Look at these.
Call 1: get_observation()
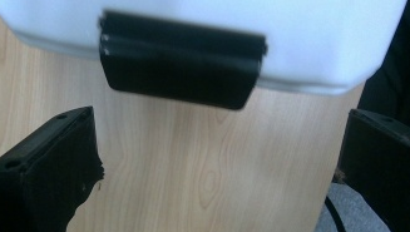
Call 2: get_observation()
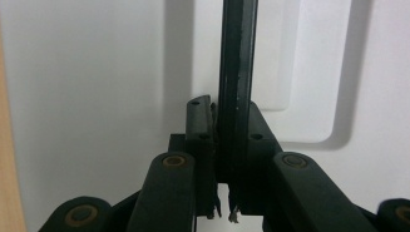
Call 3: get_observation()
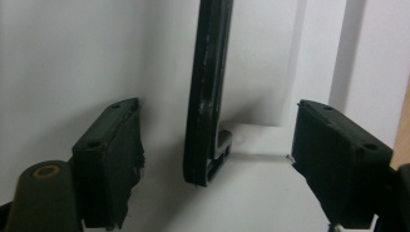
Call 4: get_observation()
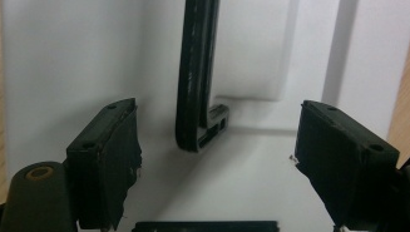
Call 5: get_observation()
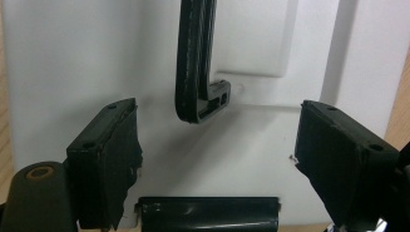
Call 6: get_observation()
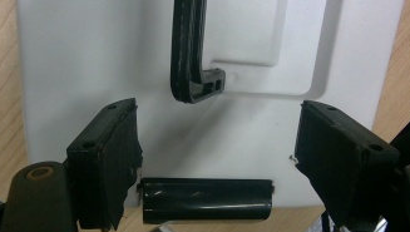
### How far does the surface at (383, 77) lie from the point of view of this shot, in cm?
14.3 cm.

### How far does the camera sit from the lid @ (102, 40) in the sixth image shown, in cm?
11.9 cm.

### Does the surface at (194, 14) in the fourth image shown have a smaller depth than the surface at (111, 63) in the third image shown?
Yes.

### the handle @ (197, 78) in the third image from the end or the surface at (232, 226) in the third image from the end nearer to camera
The handle @ (197, 78) in the third image from the end.

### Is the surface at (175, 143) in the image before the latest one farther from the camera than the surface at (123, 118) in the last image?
Yes.

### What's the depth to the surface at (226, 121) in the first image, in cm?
27.4 cm.

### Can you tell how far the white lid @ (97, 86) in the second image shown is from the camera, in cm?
17.7 cm.

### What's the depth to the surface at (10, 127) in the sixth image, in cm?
14.3 cm.

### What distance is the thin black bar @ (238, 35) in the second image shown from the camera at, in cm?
7.8 cm.

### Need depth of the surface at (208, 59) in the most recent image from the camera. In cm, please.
12.8 cm.

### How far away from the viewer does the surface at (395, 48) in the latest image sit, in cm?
16.8 cm.

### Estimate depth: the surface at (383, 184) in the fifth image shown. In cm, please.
7.1 cm.

